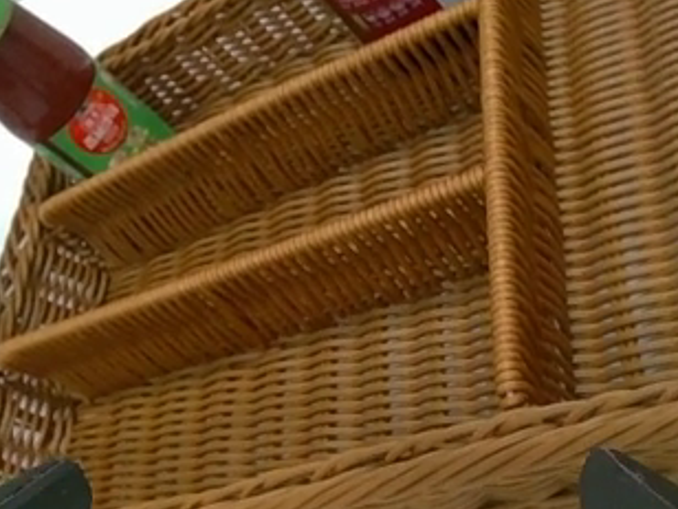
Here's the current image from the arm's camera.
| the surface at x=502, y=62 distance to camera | 303 mm |
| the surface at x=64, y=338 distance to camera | 379 mm |
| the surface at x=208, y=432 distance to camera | 373 mm |
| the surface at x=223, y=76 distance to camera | 492 mm |
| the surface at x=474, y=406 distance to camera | 300 mm |
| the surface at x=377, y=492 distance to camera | 241 mm |
